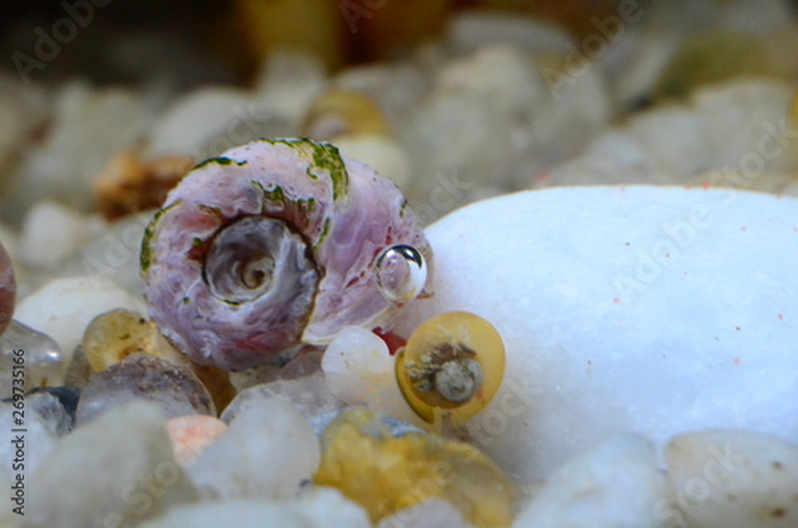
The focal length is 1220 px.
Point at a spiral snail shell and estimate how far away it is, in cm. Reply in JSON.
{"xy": [280, 254], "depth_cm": 7.6}
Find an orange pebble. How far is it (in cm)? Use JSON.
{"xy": [192, 436], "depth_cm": 6.6}
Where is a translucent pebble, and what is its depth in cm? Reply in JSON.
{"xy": [146, 388], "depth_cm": 7.2}
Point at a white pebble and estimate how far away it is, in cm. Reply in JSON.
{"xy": [72, 308], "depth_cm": 8.9}
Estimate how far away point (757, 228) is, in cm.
7.9
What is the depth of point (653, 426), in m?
0.07
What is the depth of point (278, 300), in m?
0.08
